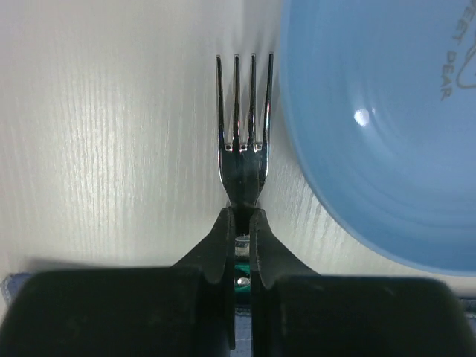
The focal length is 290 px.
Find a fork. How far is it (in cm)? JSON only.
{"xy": [243, 161], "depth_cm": 13.2}
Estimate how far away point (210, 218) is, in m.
0.149
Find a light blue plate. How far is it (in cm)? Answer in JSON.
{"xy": [377, 74], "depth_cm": 12.0}
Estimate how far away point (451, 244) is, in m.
0.141
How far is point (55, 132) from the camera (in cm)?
13.1
